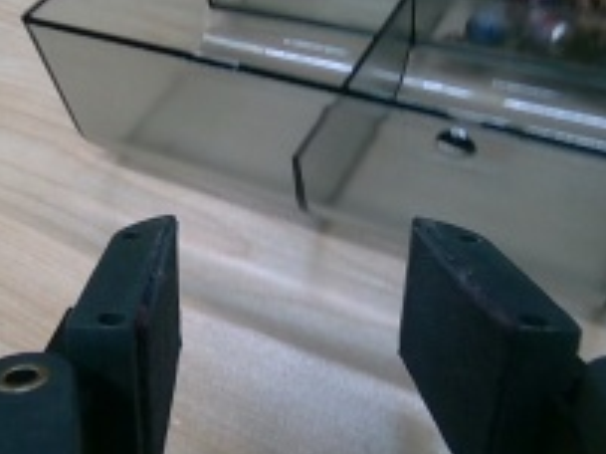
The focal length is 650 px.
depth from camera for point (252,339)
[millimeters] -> 132 millimeters
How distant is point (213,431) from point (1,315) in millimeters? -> 59 millimeters
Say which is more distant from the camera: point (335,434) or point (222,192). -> point (222,192)
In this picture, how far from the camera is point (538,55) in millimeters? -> 172 millimeters
